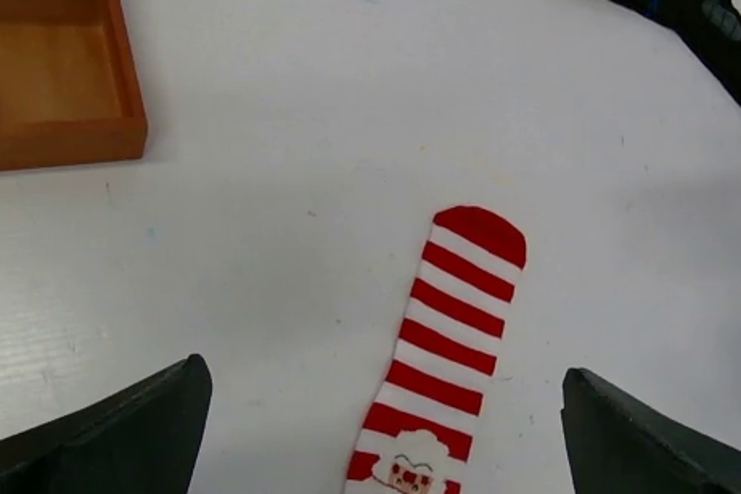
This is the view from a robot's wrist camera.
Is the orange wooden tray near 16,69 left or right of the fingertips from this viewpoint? Left.
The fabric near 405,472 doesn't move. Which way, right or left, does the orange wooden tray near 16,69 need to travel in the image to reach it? Right.
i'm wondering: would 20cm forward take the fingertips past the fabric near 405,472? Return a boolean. True
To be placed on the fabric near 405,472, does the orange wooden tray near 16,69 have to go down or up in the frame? Down.
